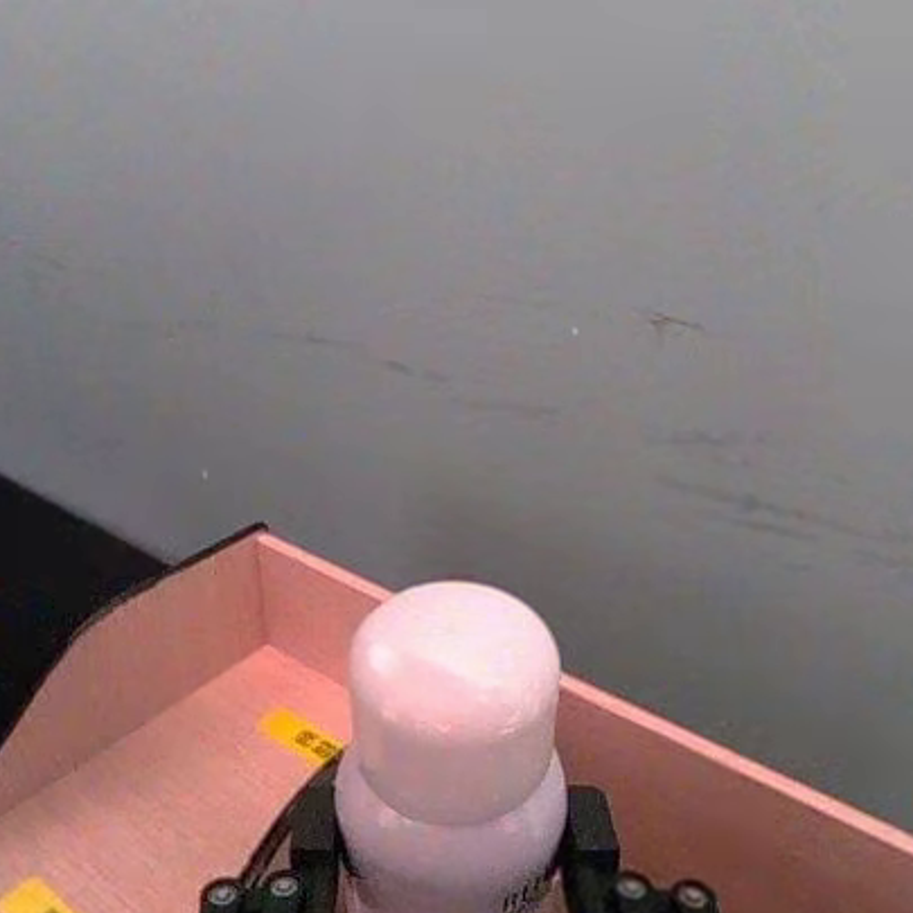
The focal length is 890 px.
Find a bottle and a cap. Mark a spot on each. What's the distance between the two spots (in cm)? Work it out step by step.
Bottle: pixel (451, 778), depth ≈ 13.4 cm
Cap: pixel (451, 659), depth ≈ 13.3 cm
Gap in the image plane ≈ 1.8 cm
Depth gap = 13.4 - 13.3 = 0.1 cm
Total distance = √(gap in the image plane² + depth gap²) = √(1.8² + 0.1²) = 1.8 cm
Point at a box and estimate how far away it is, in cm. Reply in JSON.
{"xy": [181, 720], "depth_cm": 33.8}
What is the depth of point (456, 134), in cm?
32.2
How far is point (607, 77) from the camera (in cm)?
28.0
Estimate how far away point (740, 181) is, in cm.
26.9
